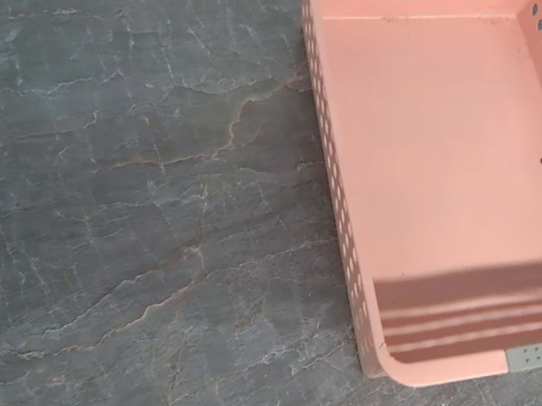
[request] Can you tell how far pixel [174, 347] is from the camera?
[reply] 0.305 meters
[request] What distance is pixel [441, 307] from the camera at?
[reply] 0.312 meters
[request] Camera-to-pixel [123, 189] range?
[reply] 0.349 meters
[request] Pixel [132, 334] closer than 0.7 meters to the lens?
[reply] yep
